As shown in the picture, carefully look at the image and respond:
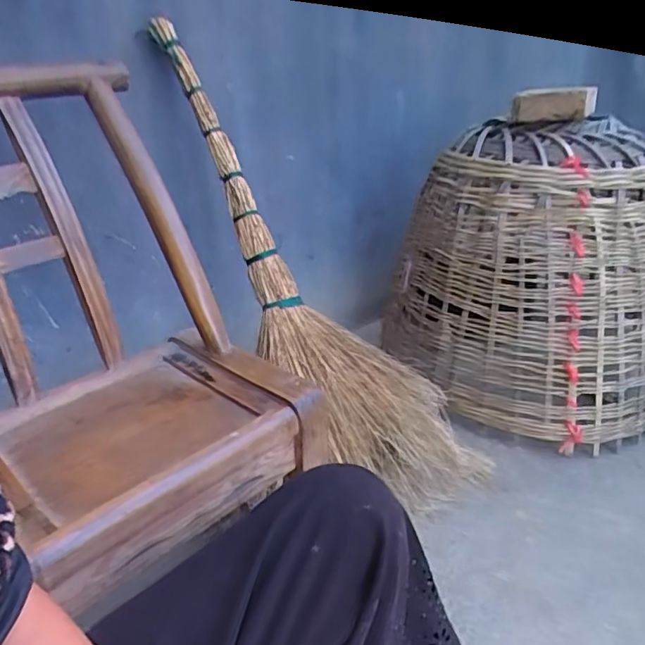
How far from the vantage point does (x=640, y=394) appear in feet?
3.484

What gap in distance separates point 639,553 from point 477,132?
86.7cm

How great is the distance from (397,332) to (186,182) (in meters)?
0.578

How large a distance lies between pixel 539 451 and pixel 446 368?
237 millimetres

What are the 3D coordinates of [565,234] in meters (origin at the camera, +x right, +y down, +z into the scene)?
(0.442, -0.160, 1.015)

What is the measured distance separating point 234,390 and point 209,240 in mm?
528

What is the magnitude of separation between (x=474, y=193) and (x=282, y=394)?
66.2 cm

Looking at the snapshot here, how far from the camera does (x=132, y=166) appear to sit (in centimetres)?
71.1

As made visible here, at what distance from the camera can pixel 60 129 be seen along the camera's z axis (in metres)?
0.946

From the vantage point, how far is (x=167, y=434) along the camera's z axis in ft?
2.029

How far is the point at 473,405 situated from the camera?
3.672 ft

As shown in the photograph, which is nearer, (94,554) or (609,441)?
(94,554)

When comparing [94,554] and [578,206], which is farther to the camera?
[578,206]

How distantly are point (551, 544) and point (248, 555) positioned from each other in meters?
0.679

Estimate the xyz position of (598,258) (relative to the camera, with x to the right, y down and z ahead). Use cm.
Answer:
(50.5, -11.6, 101.8)

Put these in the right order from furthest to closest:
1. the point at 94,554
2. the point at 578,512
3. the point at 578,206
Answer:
the point at 578,206, the point at 578,512, the point at 94,554

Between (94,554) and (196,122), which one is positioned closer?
(94,554)

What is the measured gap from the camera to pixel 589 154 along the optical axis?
3.347 ft

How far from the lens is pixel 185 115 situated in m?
0.987

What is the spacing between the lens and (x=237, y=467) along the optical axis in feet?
1.947

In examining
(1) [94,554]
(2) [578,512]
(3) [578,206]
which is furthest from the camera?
(3) [578,206]

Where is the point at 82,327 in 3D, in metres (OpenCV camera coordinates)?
(-0.448, 0.010, 1.039)

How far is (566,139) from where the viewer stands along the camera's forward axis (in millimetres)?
1086
